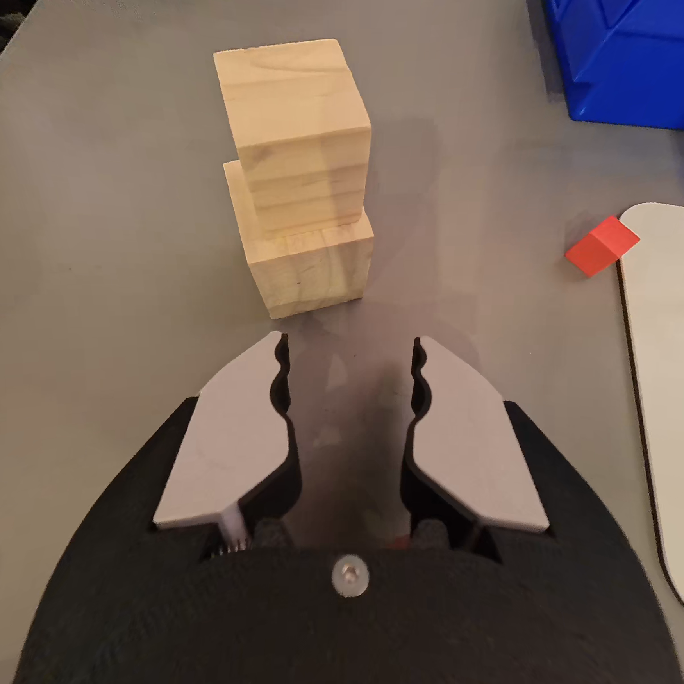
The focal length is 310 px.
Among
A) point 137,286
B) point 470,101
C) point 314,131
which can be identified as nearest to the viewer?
point 314,131

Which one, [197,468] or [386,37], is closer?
[197,468]

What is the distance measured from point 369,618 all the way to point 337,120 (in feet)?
0.37

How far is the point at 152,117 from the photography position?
21.3 cm

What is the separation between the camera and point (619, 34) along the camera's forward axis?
0.17 m

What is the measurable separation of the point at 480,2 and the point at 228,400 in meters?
0.38

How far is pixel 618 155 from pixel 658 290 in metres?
0.10

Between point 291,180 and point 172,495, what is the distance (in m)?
0.09

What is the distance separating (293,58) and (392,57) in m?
0.20

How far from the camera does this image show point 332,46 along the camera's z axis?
0.335 feet

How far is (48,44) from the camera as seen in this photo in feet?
0.76

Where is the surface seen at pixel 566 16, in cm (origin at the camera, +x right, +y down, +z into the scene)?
(14.6, -21.1, 21.1)

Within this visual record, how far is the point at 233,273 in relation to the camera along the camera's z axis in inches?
6.90

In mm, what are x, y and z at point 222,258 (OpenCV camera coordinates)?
(-66, -45, 179)

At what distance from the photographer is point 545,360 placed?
0.16 m

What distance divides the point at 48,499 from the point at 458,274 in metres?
0.22

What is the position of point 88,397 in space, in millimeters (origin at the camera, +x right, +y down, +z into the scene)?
(-119, 27, 150)

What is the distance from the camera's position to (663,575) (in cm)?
12.8

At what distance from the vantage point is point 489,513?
2.40 inches

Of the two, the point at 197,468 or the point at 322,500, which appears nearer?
the point at 197,468

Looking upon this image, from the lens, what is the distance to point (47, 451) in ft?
0.46

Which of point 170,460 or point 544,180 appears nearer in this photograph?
point 170,460

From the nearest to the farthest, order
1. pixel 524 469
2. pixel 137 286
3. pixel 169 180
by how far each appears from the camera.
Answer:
pixel 524 469 < pixel 137 286 < pixel 169 180
